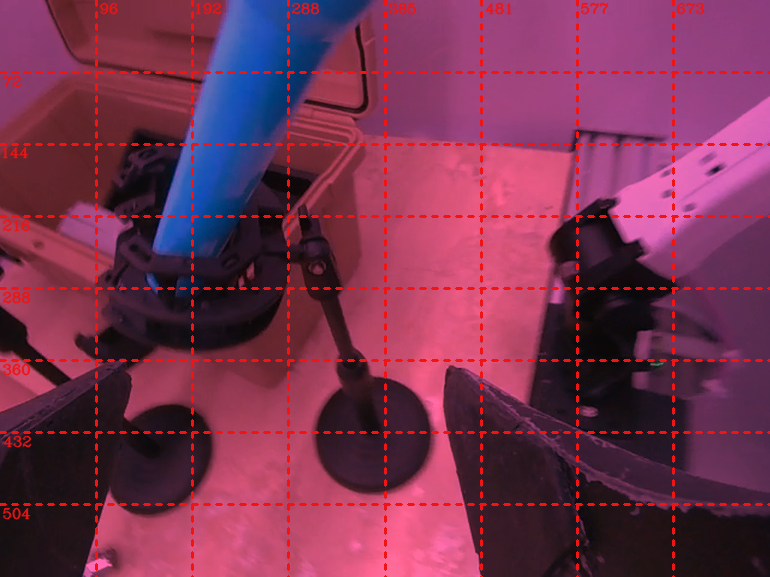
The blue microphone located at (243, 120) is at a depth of 176 mm.
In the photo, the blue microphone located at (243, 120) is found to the left of the gripper.
